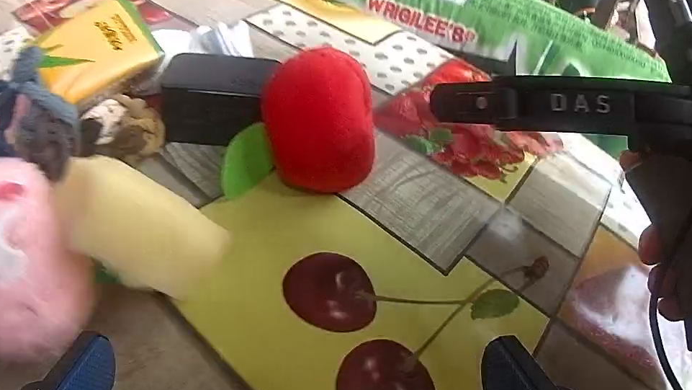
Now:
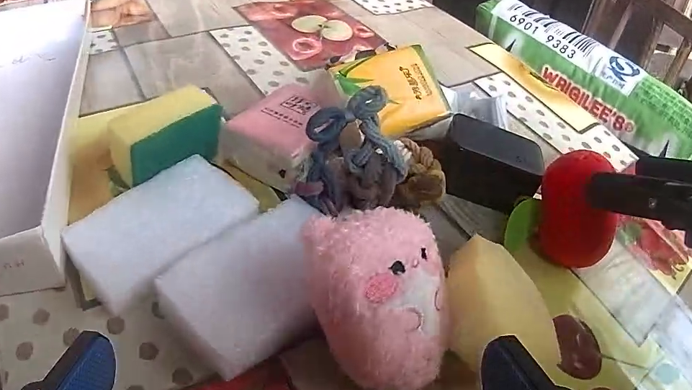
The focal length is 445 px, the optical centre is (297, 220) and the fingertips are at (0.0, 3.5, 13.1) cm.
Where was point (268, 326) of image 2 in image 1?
out of view
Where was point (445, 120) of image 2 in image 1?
[162, 64]
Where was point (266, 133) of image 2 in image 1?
out of view
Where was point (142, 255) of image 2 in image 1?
out of view
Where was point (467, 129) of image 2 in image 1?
[181, 66]
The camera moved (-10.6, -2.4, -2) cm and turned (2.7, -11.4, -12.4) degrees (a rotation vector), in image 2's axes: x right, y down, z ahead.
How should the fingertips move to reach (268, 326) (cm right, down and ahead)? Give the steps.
In image 1: out of view, so can't triangulate
Estimated depth ~ 17.3 cm
Right of the camera = (x - centre x) * depth / focal length = (268 - 297) * 17.3 / 445 = -1.1 cm
Down from the camera = (y - centre y) * depth / focal length = (326 - 220) * 17.3 / 445 = 4.1 cm
From the fingertips = (right, down, depth) - fingertips = (-1.1, 4.1, 17.3) - (0.0, 3.5, 13.1) = (-1.1, 0.6, 4.2) cm
Is that point where the fingertips would close? no
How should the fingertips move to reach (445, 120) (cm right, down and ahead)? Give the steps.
In image 1: (162, 64)
Lens distortion: too large to triangulate
Estimated depth ~ 27.0 cm
Right of the camera ~ 9.5 cm
Down from the camera ~ -6.4 cm
From the fingertips = (right, down, depth) - fingertips = (9.5, -6.4, 27.0) - (0.0, 3.5, 13.1) = (9.5, -9.9, 13.9) cm
Is that point where the fingertips would close? no
